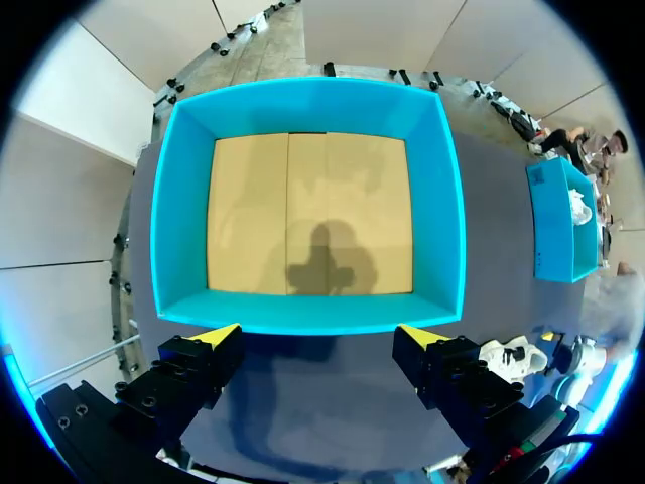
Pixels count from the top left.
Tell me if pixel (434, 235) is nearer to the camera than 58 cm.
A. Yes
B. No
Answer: A
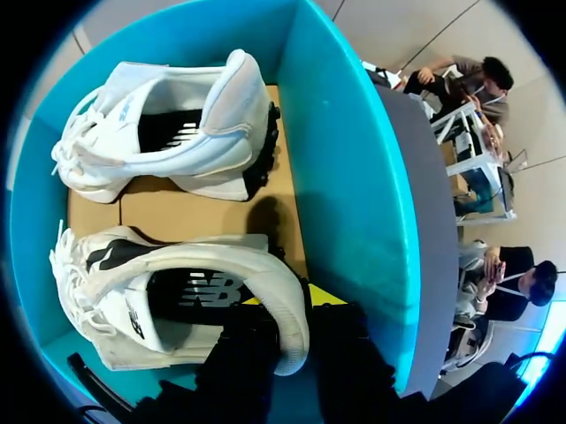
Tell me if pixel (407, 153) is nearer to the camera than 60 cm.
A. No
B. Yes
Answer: B
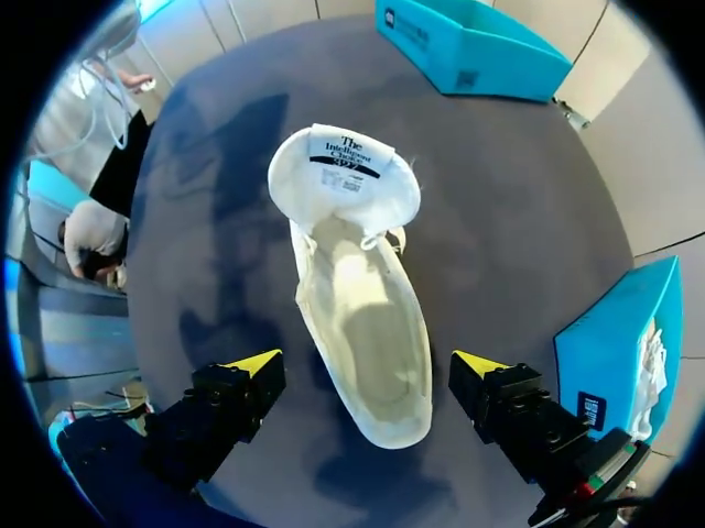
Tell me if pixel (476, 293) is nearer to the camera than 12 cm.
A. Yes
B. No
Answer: B
